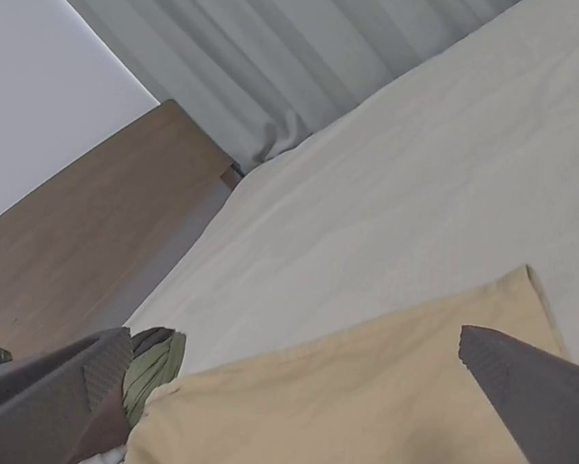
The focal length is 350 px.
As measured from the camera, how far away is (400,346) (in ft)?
0.918

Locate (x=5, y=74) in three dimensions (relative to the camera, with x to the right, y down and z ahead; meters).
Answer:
(-1.074, -0.530, 1.018)

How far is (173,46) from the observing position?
119.6 centimetres

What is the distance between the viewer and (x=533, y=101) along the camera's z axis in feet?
1.186

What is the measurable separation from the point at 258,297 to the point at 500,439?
408mm

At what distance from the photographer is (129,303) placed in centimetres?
106.6

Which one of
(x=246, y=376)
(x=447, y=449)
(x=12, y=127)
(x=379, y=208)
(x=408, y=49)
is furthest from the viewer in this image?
(x=12, y=127)

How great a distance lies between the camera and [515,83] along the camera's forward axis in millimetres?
422

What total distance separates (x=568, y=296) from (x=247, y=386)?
0.315 m

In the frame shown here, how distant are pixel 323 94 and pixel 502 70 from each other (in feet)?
2.478

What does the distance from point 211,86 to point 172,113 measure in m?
0.224

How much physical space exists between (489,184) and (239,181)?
124.5cm

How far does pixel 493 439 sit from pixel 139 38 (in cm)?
152.2

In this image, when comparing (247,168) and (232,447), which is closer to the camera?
(232,447)

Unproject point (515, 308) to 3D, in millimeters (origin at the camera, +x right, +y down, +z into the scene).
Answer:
(153, 58, 221)

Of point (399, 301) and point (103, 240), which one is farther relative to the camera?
point (103, 240)

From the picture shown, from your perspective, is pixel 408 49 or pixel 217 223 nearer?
pixel 408 49

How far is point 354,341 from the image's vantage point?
12.73 inches

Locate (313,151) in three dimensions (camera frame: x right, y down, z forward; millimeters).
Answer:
(69, -234, 1019)

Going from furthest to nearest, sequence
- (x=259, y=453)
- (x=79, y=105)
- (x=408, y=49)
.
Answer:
(x=79, y=105), (x=408, y=49), (x=259, y=453)

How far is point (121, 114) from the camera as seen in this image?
1304 millimetres

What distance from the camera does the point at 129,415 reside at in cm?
48.9

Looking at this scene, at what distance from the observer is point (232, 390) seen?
39.1 cm
